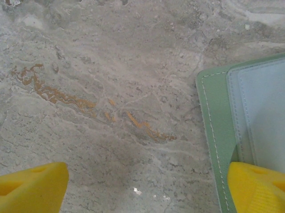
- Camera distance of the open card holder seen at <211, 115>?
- That's 9.6 centimeters.
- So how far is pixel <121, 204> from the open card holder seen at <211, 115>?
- Roughly 7.9 centimeters.
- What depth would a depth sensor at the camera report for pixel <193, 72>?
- Close to 10.0 centimeters.
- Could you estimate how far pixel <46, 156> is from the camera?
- 12.2 centimeters or so.
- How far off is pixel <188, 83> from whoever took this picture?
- It's about 10.1 centimeters away.
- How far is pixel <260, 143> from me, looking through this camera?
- Approximately 8.8 centimeters.
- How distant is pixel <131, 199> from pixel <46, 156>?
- Looks like 6.7 centimeters.
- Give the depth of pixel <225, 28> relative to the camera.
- Depth: 9.7 centimeters.
